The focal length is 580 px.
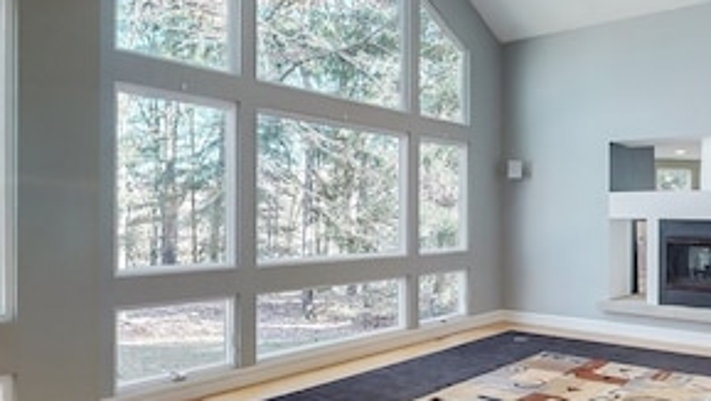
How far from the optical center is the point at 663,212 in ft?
18.4

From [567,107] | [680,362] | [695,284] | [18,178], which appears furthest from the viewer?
[567,107]

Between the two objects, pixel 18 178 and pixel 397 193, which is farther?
pixel 397 193

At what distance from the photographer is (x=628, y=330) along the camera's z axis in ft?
19.1

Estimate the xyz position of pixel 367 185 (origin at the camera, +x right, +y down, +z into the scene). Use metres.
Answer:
(0.21, -0.14, 5.99)

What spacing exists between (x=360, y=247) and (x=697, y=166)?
258 inches

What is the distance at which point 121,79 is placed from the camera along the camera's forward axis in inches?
178

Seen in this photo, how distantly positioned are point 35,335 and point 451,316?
4723 millimetres

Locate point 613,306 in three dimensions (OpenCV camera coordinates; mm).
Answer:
(2893, 1183, 5904)

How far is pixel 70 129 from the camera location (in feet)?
9.02

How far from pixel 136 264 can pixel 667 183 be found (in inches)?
326

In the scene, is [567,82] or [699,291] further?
[567,82]

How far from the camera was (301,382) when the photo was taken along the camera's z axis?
4880 mm

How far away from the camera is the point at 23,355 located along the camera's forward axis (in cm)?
262

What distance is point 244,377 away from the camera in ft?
16.1

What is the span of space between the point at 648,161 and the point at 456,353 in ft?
11.8

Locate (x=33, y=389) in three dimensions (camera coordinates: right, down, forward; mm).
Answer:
(-1196, 752, 2637)

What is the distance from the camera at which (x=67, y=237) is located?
274 centimetres

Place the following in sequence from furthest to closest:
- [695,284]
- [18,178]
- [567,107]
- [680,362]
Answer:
[567,107], [695,284], [680,362], [18,178]

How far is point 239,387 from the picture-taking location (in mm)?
4858

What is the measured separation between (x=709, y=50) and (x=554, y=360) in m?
3.51

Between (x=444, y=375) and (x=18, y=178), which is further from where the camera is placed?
(x=444, y=375)

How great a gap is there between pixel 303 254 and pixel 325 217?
414 mm
